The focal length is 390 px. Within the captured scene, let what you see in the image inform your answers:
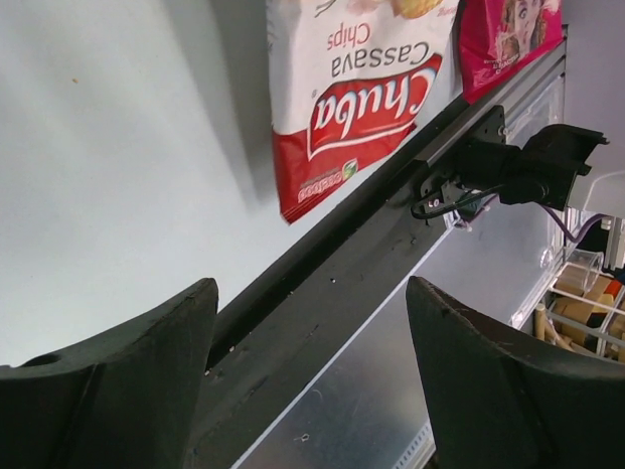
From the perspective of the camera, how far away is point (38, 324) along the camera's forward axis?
10.11 inches

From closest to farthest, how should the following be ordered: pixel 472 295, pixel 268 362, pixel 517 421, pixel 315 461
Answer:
pixel 517 421
pixel 268 362
pixel 315 461
pixel 472 295

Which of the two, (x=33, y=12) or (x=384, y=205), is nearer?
(x=33, y=12)

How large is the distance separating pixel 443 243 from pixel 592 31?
403 millimetres

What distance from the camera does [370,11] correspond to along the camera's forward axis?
0.26 m

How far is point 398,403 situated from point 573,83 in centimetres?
60.6

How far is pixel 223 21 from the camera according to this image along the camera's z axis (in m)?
0.28

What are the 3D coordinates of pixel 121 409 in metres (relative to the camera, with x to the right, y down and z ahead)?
(-0.037, 0.034, 0.076)

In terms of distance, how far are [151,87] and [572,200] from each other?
41.7 centimetres

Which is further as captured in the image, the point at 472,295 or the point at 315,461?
the point at 472,295

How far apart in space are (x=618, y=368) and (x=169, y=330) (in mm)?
94

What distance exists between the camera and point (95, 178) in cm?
25.4

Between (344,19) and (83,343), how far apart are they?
0.775ft

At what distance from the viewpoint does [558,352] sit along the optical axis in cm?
7.7

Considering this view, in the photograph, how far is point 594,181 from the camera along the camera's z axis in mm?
389

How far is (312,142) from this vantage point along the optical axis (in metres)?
0.28

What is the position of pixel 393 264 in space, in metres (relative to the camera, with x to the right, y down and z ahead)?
(0.100, 0.037, 0.488)

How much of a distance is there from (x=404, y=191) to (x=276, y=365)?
24.4 centimetres

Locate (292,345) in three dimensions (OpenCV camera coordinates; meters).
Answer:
(-0.021, 0.118, 0.415)

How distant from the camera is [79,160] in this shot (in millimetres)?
246

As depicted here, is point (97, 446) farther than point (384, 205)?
No

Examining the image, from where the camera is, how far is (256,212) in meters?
0.34

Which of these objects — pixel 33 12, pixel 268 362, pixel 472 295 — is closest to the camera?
pixel 33 12
